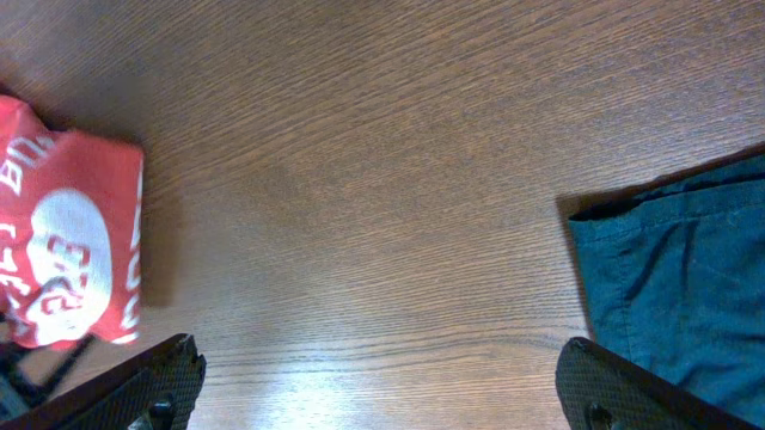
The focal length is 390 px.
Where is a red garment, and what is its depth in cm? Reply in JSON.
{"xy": [69, 172], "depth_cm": 27.8}
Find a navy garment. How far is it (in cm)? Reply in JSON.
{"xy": [671, 243], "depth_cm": 19.8}
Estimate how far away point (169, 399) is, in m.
0.081
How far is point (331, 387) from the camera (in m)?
0.313
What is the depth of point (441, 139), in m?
0.225
